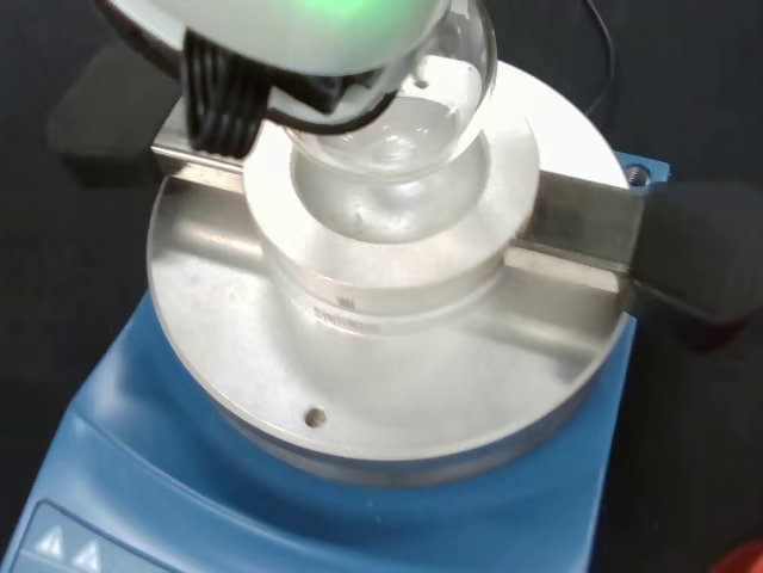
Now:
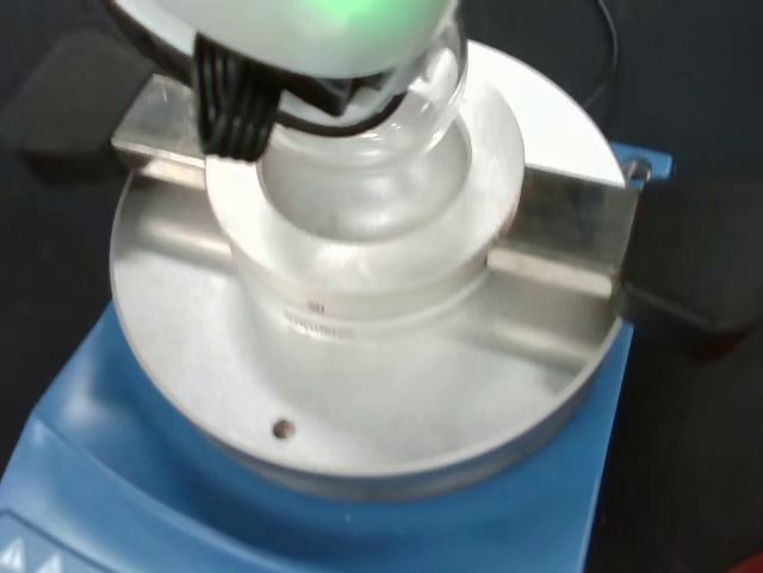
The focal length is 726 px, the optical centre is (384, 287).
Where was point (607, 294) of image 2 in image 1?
[615, 290]
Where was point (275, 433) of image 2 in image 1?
[307, 422]
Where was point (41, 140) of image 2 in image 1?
[84, 148]
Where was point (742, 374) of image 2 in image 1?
[738, 370]
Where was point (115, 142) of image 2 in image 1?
[153, 148]
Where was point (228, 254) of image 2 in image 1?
[260, 255]
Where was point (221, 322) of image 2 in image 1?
[253, 319]
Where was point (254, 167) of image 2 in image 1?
[288, 172]
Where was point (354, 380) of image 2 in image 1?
[379, 372]
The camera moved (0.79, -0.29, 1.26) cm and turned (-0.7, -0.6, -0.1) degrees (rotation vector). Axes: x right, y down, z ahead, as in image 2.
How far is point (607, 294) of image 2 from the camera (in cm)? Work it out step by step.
Match in image 1: (615, 290)
Lens distortion: small
Without the rotation = (615, 290) rotated by (0.7, 0.6, 0.1) degrees = (623, 282)
Disparity in x = 623 - 607 = 16 px
Pixels from centre = 623 - 384 = 239 px
Depth = (focal length × move right - pixels from centre × move ahead) / disparity = (726 × 0.79 - 239 × 1.26) / 16 = (573.54 - 301.14) / 16 = 272.4 / 16 = 17.0 cm
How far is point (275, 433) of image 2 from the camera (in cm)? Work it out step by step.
Match in image 1: (307, 422)
Lens distortion: small
Without the rotation = (307, 422) rotated by (0.7, 0.6, 0.1) degrees = (315, 413)
Disparity in x = 315 - 275 = 40 px
Pixels from centre = 315 - 384 = -69 px
Depth = (focal length × move right - pixels from centre × move ahead) / disparity = (726 × 0.79 - (-69) × 1.26) / 40 = (573.54 - (-86.94)) / 40 = 660.48 / 40 = 16.5 cm
